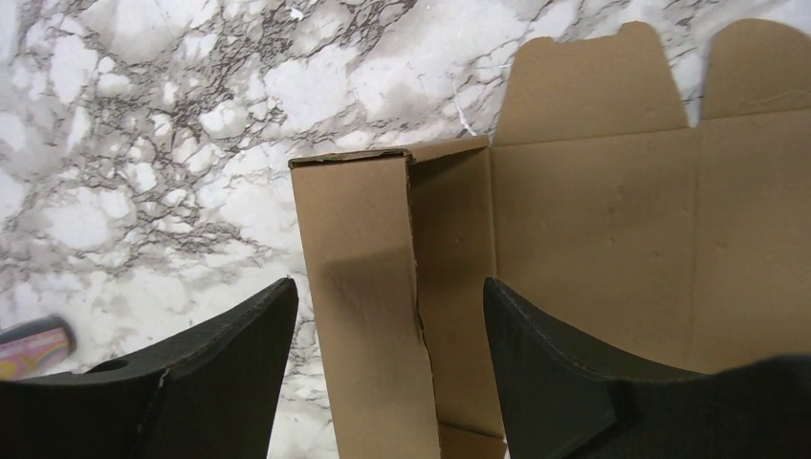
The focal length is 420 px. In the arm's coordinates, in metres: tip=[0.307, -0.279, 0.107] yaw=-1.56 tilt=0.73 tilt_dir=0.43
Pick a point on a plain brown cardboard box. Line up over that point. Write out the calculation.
Plain brown cardboard box: at (629, 212)
Where the gripper would land: (389, 286)
Gap right in the picture ≈ 0.088 m
Gap up in the picture ≈ 0.019 m
Picture right, in the arm's axes = (cos(yaw), sin(yaw)) = (cos(-1.56), sin(-1.56)) = (0.011, -1.000)
Picture up, in the arm's axes = (-sin(yaw), cos(yaw)) = (1.000, 0.011)
Move = gap right · picture right + gap up · picture up = 0.088 · (0.011, -1.000) + 0.019 · (1.000, 0.011) = (0.020, -0.088) m
Target = tip + move = (0.307, -0.279) + (0.020, -0.088) = (0.327, -0.367) m
Distance to move = √(0.020² + (-0.088)²) = 0.090 m
Lined up to begin with (within 0.02 m)? 0.090 ≥ 0.02, so no
